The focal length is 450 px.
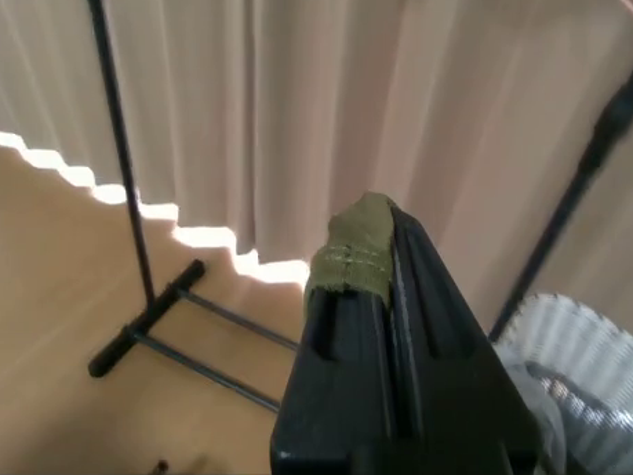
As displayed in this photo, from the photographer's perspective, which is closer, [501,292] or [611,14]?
[611,14]

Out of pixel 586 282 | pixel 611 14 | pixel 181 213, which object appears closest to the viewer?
pixel 611 14

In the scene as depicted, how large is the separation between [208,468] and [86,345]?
0.414 meters

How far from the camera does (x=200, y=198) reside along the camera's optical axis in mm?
1161

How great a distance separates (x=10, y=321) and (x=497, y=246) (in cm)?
112.6

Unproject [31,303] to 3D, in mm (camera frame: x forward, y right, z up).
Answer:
(1117, -691, -160)

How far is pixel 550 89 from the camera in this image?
27.36 inches

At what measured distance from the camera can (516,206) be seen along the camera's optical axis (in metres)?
0.850

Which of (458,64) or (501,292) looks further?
(501,292)

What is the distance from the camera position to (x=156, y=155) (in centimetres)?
116.9

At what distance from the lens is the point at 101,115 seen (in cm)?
118.0

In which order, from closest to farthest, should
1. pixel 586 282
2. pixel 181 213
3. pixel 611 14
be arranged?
pixel 611 14
pixel 586 282
pixel 181 213

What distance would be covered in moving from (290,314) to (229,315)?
0.482 feet

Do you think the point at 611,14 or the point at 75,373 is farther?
the point at 75,373

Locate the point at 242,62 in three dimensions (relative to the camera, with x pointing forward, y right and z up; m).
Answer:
(0.895, -0.145, 0.346)

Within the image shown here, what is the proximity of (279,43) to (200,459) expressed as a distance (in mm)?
791

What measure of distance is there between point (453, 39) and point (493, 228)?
0.384 m

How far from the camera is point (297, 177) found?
3.324ft

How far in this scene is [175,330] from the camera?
107.3 centimetres

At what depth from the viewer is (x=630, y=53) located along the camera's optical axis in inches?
24.36

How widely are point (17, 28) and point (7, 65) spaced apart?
12.8 cm

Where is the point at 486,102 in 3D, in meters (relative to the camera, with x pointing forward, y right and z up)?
(0.741, 0.290, 0.229)

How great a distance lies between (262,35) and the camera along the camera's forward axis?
0.804m
